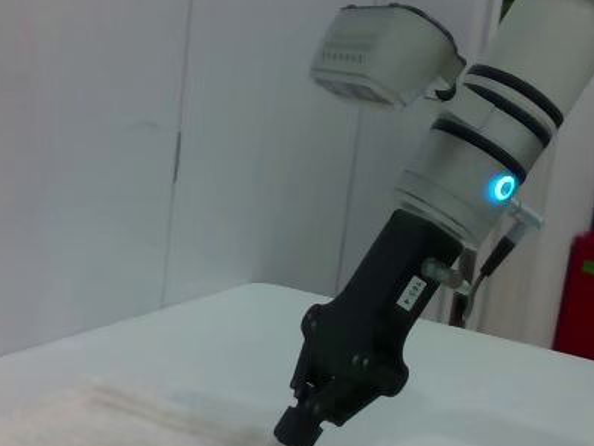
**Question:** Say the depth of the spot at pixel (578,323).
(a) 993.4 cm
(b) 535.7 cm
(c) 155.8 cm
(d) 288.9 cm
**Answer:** d

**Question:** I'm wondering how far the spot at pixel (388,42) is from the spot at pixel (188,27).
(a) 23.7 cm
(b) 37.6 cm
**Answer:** b

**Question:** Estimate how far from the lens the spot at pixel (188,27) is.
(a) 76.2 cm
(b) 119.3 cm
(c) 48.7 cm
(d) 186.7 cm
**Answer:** a

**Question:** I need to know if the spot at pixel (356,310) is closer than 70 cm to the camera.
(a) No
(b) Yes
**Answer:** b

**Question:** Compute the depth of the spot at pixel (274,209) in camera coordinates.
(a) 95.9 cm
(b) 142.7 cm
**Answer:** a

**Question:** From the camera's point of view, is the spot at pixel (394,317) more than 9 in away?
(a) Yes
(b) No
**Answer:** a

